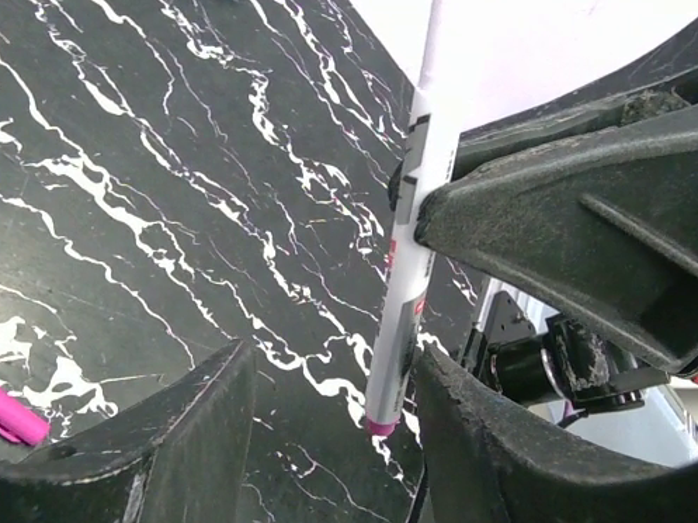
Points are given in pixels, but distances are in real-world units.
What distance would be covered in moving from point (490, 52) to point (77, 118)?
0.458m

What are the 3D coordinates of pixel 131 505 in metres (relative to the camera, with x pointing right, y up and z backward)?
(-0.026, -0.029, -0.064)

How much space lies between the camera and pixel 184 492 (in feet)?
0.280

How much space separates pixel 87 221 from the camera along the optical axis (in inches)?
11.83

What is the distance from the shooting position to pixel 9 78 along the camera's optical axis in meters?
0.300

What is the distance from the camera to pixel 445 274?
0.532m

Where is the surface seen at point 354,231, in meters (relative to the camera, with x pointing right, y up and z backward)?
(0.005, 0.025, -0.459)

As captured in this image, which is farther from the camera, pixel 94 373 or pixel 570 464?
pixel 94 373

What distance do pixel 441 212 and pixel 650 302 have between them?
0.220ft

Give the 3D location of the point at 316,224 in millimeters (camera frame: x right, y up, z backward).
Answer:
(-25, 29, -430)

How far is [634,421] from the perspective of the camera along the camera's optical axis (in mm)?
732

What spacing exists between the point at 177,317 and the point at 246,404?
194 millimetres

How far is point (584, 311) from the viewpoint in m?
0.128

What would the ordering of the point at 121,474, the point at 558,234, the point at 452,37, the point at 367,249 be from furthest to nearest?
the point at 367,249
the point at 558,234
the point at 452,37
the point at 121,474

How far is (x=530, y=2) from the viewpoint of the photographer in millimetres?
578

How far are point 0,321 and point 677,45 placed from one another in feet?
0.922

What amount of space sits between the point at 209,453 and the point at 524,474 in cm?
6.1

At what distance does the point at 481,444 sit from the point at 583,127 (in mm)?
80

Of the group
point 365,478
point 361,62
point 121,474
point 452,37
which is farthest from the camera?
point 361,62

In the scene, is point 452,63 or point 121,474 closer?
point 121,474

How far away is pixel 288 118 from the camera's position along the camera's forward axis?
454mm

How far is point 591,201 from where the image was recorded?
11.7cm

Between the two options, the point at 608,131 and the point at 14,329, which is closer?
the point at 608,131
